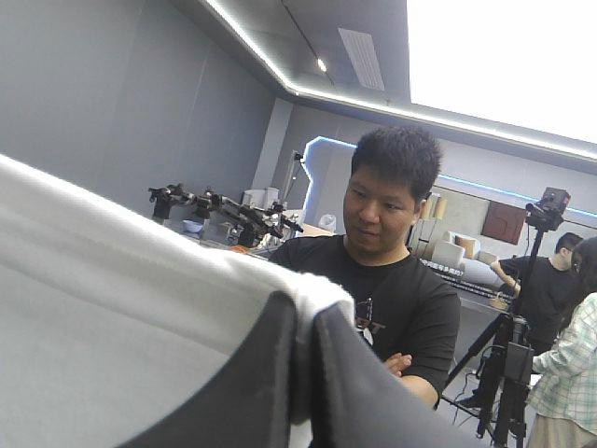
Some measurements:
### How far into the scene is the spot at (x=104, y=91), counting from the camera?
2.98 m.

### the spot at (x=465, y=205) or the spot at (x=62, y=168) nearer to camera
The spot at (x=62, y=168).

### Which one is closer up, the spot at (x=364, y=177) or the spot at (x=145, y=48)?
The spot at (x=364, y=177).

